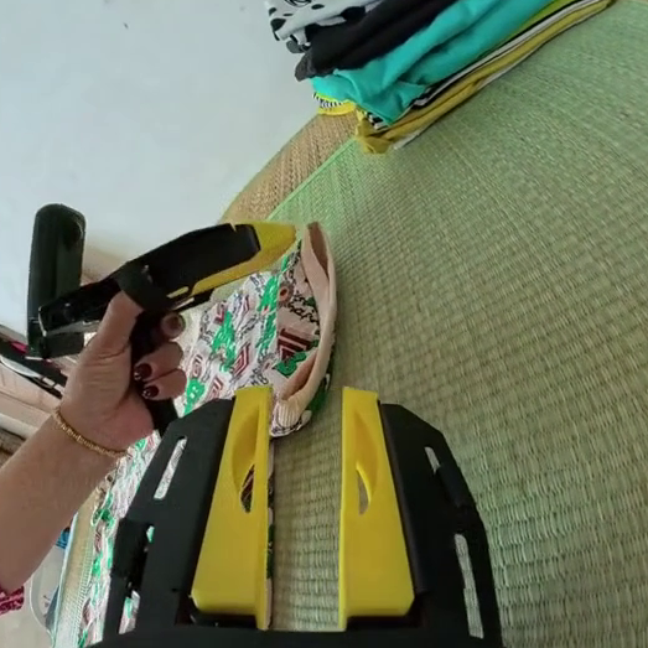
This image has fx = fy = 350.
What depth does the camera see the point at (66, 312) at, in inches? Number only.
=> 6.7
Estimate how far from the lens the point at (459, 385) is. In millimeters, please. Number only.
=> 160
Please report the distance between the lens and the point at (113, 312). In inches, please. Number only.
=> 6.9
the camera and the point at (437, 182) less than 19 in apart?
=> yes
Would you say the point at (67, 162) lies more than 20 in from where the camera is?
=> yes
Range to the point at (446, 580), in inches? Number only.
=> 2.2
